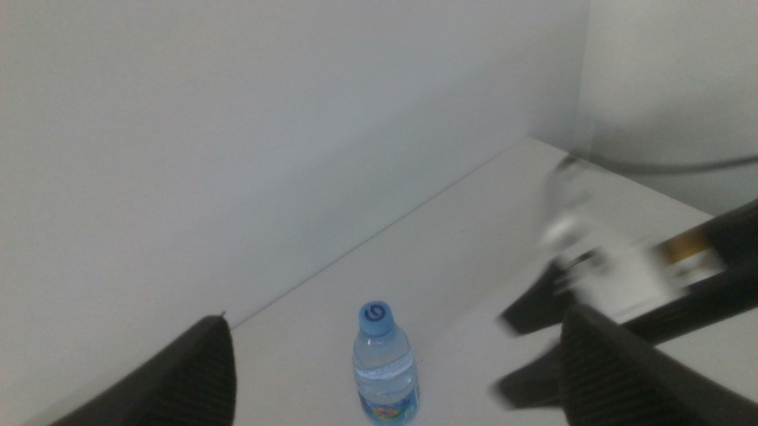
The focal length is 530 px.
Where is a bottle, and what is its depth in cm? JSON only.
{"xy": [385, 372], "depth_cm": 51.1}
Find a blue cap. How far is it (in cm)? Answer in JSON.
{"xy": [374, 315], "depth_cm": 50.2}
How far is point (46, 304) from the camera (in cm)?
53.8
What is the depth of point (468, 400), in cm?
60.1
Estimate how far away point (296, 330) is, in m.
0.709
